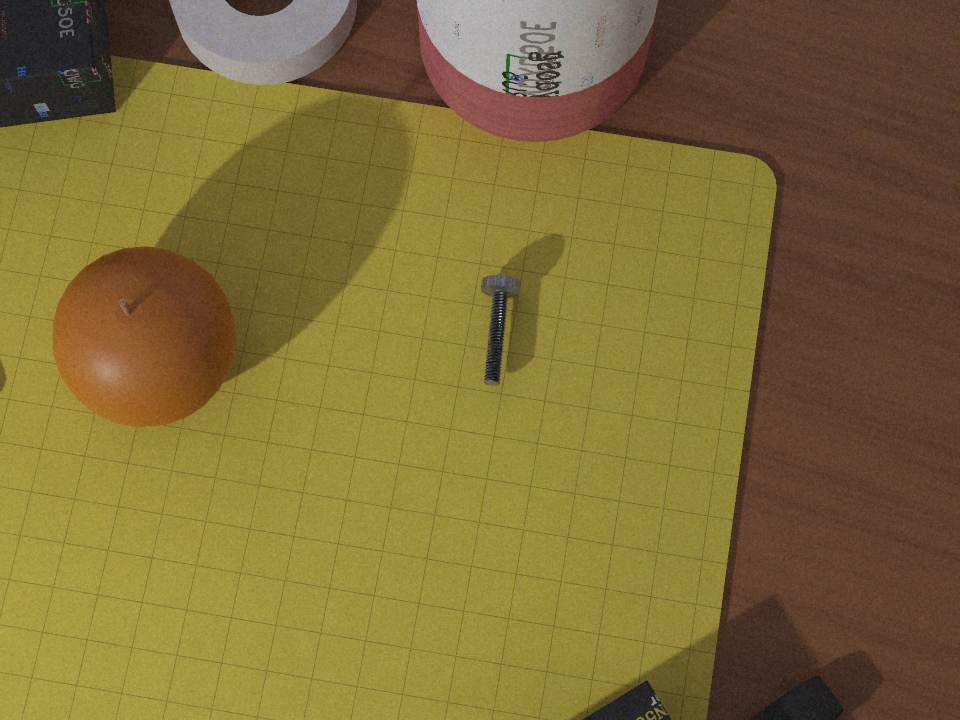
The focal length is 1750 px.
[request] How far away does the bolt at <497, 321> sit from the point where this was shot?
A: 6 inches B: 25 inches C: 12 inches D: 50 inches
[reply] B
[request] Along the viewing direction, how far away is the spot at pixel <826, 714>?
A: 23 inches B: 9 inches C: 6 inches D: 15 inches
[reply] A
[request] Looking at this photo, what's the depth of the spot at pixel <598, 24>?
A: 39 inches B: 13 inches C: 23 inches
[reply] C
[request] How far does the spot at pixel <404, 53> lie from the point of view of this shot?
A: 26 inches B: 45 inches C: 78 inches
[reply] A
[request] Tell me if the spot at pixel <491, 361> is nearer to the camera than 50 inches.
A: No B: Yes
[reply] B
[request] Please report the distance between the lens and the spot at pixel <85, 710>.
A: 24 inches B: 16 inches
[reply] A
